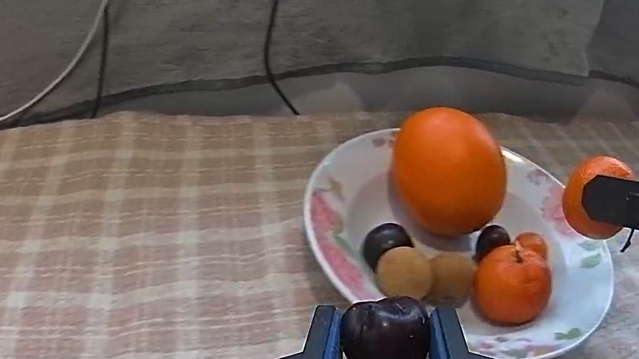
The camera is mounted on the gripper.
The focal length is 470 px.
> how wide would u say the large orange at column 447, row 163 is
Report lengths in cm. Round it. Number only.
6
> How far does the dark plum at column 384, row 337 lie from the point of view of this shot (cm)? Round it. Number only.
11
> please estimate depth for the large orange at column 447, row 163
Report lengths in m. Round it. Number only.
0.25
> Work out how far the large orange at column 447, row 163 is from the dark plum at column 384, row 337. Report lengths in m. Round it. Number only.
0.15
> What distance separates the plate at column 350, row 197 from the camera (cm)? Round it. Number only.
26
